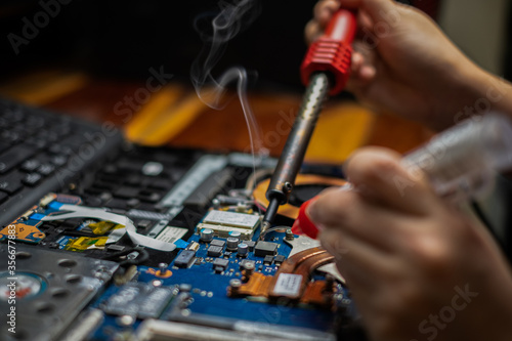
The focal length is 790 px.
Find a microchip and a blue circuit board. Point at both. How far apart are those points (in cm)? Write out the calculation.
Microchip: at (230, 223), depth ~ 41.8 cm
Blue circuit board: at (218, 297), depth ~ 35.8 cm
Offset across the image ~ 3.0 cm
Depth offset = 41.8 - 35.8 = 6.0 cm
Straight-line distance = sqrt(offset across the image**2 + depth offset**2) = sqrt(3.0**2 + 6.0**2) = 6.7 cm
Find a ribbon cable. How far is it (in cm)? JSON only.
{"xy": [115, 219], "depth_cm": 41.5}
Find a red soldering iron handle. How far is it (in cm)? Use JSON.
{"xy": [332, 51], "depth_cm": 48.0}
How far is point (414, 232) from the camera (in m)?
0.306
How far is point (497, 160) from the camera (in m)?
0.304
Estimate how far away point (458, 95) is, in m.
0.506
